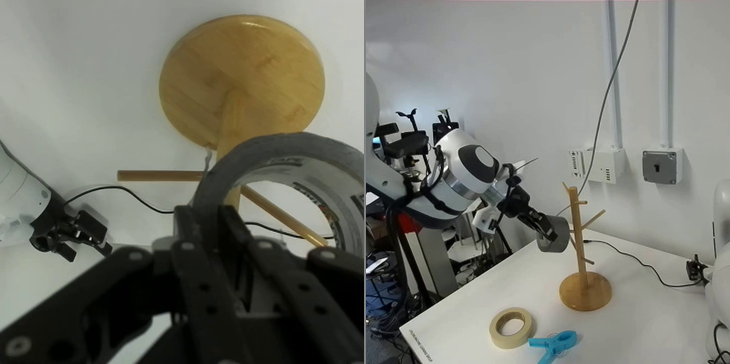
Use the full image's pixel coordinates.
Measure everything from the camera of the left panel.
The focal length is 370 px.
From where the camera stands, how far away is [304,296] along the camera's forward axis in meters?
0.098

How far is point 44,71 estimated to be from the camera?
415mm

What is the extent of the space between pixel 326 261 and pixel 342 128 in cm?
32.5

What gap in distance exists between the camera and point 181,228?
147 mm

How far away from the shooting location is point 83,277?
0.106 meters

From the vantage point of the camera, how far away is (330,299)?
0.321 feet

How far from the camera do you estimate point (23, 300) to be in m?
0.700

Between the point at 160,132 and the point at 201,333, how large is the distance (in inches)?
15.44

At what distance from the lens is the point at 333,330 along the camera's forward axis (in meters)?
0.084

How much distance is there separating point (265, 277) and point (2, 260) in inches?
30.62

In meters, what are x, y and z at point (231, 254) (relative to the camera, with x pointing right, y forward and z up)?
(0.019, 0.147, -0.028)

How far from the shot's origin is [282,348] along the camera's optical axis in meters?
0.088

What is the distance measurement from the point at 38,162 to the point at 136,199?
15.9cm

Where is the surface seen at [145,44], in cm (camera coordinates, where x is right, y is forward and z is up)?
(-3.8, 37.2, 13.9)

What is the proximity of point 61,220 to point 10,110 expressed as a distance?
0.194 metres

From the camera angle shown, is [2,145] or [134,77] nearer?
[134,77]

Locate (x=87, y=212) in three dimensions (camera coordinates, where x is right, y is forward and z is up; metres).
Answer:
(-0.153, 0.589, -0.051)

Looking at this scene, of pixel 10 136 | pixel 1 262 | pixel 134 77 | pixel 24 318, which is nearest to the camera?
pixel 24 318

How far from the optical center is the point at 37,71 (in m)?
0.416

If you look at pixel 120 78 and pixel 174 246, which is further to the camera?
pixel 120 78

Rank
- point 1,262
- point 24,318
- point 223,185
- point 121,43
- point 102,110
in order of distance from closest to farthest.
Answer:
point 24,318 → point 223,185 → point 121,43 → point 102,110 → point 1,262

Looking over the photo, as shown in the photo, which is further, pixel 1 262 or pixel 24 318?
pixel 1 262

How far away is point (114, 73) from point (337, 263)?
1.116 feet
